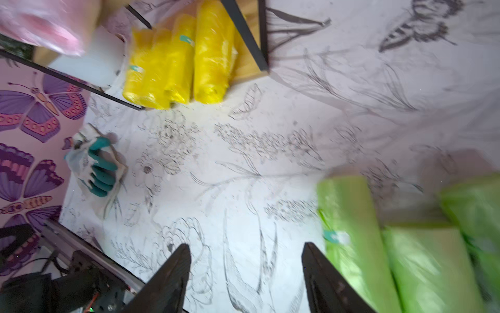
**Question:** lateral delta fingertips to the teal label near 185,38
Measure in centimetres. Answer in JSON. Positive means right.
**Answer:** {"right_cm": -10.7}

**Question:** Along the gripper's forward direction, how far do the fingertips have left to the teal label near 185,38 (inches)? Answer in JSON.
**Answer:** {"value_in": 11.3}

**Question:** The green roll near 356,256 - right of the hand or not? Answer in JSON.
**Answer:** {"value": true}

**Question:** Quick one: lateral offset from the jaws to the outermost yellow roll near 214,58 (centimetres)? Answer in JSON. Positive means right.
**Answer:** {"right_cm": -4.8}

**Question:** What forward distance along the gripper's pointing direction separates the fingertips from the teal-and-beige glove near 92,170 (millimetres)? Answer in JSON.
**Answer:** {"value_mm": 268}

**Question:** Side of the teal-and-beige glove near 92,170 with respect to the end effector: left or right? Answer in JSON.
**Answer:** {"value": "left"}

